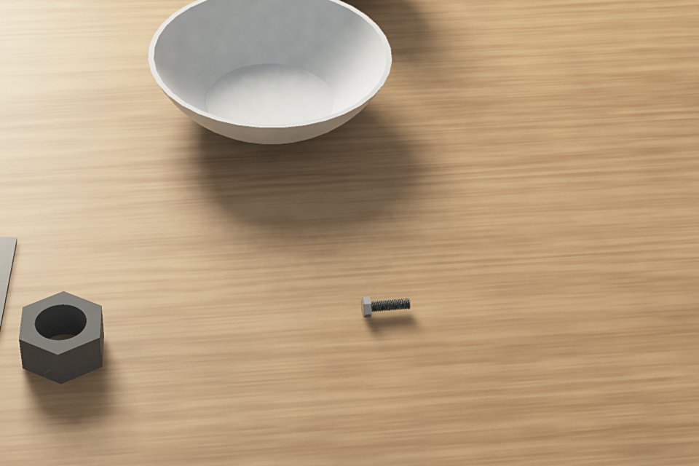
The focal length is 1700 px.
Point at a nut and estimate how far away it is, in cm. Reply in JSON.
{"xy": [65, 352], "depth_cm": 81.0}
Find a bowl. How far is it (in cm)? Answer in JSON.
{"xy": [269, 66], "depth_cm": 101.9}
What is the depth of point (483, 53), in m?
1.04
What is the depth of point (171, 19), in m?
0.99
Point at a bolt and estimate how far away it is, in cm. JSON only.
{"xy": [383, 305], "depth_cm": 86.2}
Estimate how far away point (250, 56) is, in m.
1.02
